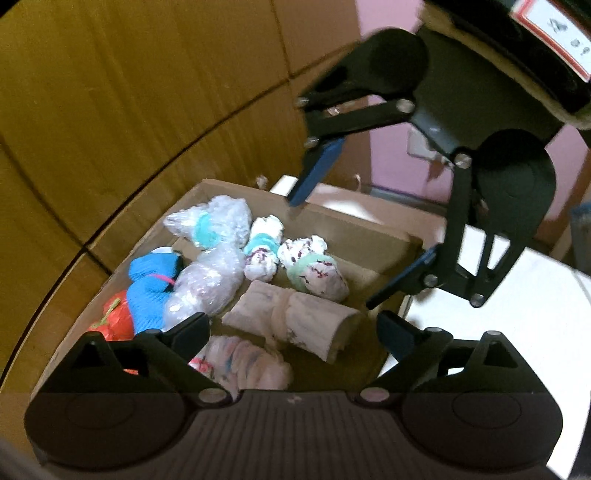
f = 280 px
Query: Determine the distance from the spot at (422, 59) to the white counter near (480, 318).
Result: about 16.7cm
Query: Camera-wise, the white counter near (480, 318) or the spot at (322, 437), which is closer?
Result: the spot at (322, 437)
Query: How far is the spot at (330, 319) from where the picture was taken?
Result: about 14.0cm
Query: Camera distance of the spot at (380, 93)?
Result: about 10.9cm
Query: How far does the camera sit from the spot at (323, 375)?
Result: about 15.2cm
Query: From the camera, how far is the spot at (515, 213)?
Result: about 8.4cm
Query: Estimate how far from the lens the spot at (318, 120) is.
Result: about 13.5cm
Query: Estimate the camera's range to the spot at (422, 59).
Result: about 9.1cm
